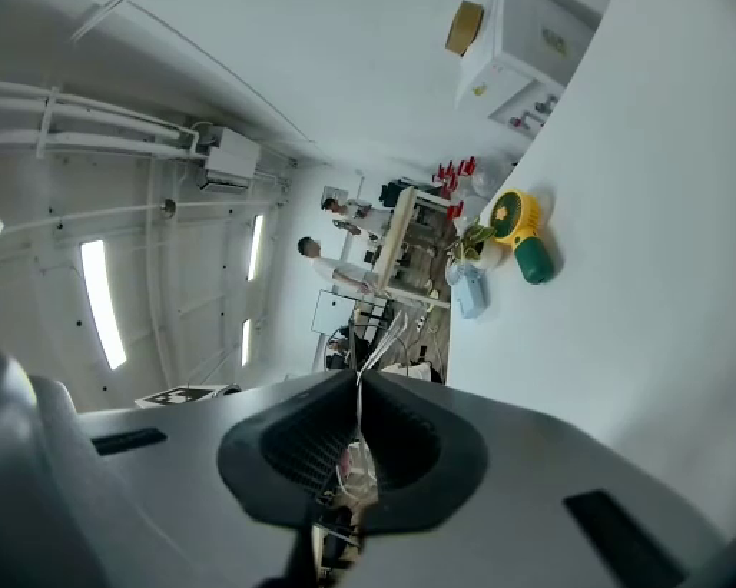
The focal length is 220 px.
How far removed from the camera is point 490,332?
0.898ft

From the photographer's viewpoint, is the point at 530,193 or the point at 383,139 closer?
the point at 530,193

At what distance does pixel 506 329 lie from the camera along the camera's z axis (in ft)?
0.813

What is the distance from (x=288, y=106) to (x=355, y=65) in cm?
90.4

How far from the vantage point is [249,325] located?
5202mm

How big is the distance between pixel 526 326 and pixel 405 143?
5.648ft

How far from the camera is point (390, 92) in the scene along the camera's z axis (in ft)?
2.774

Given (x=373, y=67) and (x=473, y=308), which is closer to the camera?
(x=473, y=308)

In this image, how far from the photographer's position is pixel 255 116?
5.103 feet

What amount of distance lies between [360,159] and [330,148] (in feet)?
1.236

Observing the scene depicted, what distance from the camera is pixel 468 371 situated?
11.70 inches

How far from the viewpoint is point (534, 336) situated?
204 mm

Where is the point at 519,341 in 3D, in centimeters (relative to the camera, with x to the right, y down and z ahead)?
(17.2, 5.8, 22.4)

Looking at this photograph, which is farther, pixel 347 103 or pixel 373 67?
pixel 347 103

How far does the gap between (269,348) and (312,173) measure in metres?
4.471

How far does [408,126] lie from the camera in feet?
3.793

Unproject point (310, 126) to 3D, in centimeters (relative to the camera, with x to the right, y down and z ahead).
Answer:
(-52.8, -152.9, 159.3)
